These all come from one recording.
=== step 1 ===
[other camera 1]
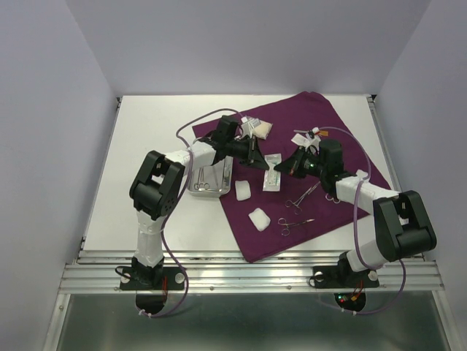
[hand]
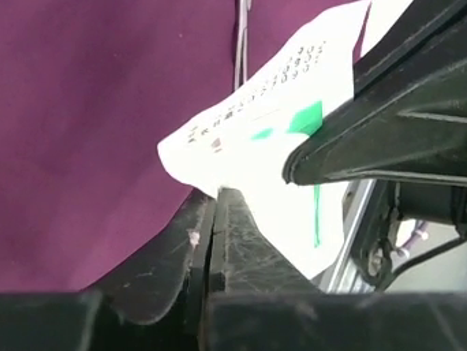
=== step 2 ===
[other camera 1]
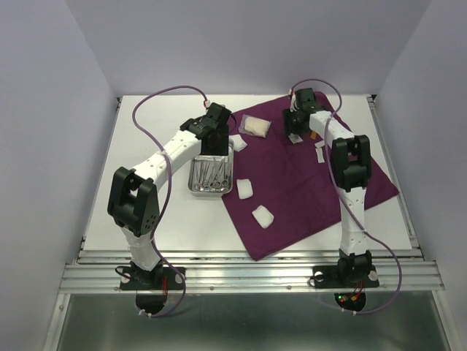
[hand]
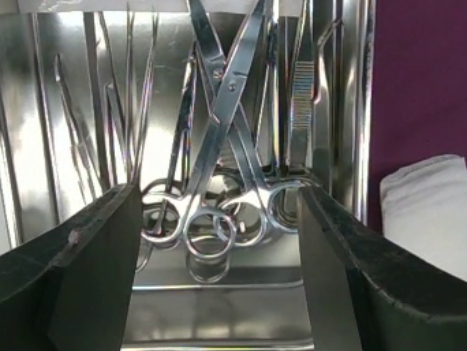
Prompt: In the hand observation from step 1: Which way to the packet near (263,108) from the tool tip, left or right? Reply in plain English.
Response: The packet near (263,108) lies to the gripper's right.

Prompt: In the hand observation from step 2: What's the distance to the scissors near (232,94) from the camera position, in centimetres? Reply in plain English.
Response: The depth of the scissors near (232,94) is 25.0 cm.

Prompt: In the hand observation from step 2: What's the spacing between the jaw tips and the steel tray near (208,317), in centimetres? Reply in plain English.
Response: The steel tray near (208,317) sits 14.7 cm from the gripper's fingertips.

